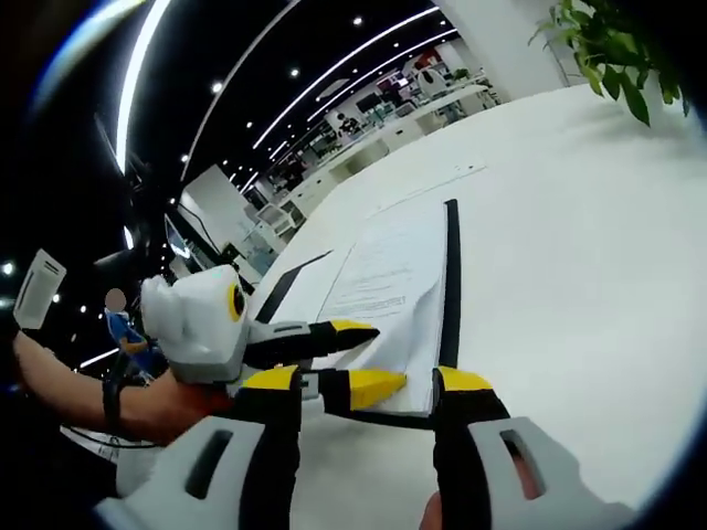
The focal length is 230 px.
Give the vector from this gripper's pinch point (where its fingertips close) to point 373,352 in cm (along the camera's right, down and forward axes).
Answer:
(0.7, 1.8, 9.0)

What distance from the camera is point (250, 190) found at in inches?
189.64

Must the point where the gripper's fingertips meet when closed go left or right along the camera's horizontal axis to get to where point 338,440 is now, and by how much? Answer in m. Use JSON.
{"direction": "left", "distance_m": 0.026}

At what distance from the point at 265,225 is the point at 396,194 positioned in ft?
10.82

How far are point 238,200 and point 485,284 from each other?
507.5 centimetres

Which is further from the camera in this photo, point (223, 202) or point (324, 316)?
point (223, 202)

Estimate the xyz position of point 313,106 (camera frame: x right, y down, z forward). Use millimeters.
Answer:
(-1221, -4079, 4681)

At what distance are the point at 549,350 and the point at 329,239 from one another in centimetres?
53.5

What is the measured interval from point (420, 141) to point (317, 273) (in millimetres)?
734

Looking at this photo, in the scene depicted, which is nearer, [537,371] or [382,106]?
[537,371]

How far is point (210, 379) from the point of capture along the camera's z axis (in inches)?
4.87

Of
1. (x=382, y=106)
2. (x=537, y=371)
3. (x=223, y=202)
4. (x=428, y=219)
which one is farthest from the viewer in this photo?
(x=382, y=106)

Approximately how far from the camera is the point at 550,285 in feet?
0.49

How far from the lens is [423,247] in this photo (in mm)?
291

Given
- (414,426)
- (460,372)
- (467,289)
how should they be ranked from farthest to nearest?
1. (467,289)
2. (414,426)
3. (460,372)

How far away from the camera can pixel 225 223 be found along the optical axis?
12.897 ft

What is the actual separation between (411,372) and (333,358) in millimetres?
103

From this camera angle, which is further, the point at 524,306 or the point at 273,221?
the point at 273,221

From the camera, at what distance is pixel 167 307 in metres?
0.10

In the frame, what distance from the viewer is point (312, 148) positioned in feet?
16.06

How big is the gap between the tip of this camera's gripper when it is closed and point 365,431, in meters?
0.09

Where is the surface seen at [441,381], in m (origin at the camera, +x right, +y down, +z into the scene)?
(0.033, 0.046, 0.085)

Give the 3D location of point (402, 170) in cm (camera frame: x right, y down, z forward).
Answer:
(12.2, -30.1, 65.3)

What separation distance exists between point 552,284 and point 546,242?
0.06m

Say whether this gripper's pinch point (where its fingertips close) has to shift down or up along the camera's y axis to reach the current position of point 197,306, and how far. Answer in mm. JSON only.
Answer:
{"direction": "up", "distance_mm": 39}

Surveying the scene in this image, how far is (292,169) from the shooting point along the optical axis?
4689 mm

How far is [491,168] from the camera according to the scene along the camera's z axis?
343 millimetres
